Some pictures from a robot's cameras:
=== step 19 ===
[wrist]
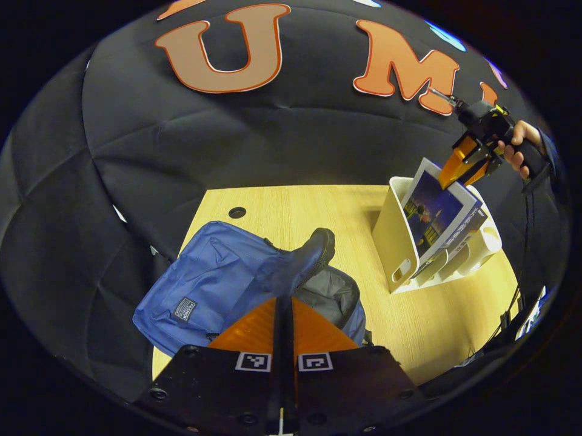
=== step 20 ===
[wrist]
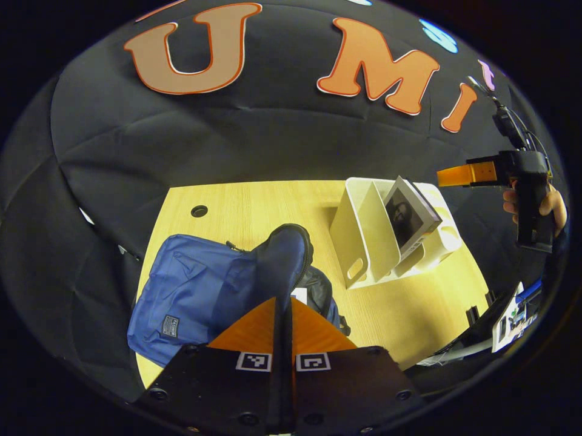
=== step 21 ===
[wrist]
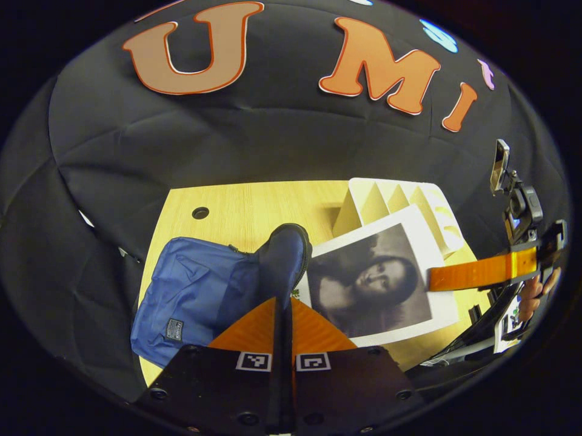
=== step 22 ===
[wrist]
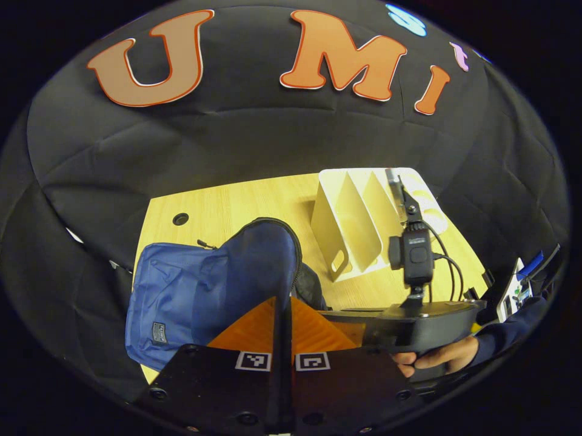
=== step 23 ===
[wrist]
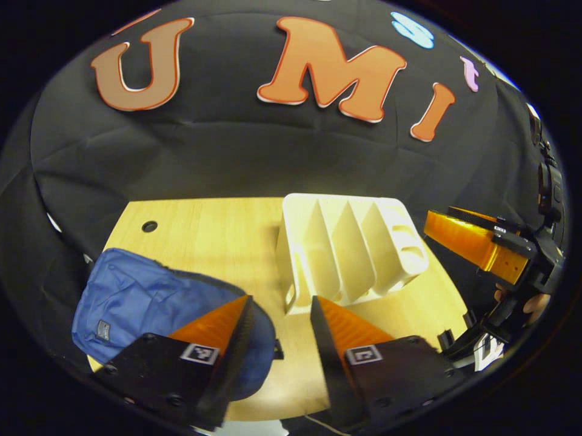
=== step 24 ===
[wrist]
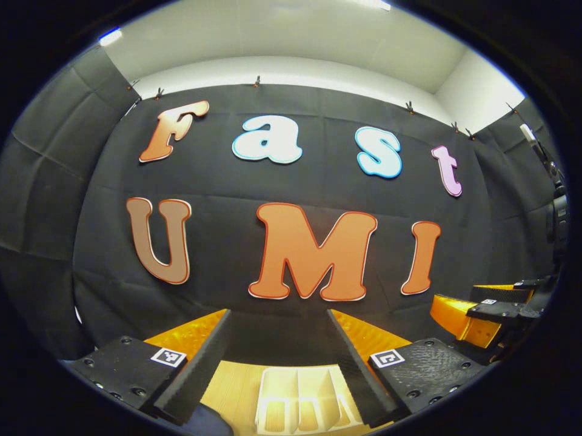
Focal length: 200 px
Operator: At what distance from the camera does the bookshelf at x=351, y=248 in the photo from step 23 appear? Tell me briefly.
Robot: Roughly 44.3 cm from the viewpoint.
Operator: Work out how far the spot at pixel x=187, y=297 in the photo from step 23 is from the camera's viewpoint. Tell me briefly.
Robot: Approximately 31.9 cm.
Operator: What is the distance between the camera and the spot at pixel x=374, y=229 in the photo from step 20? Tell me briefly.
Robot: 47.8 cm from the camera.
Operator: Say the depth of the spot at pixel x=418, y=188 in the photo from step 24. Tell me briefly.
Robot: Estimated at 64.4 cm.
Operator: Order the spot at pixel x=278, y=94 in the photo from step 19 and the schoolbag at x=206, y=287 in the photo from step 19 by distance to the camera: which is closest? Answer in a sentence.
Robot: The nearer one is the schoolbag at x=206, y=287 in the photo from step 19.
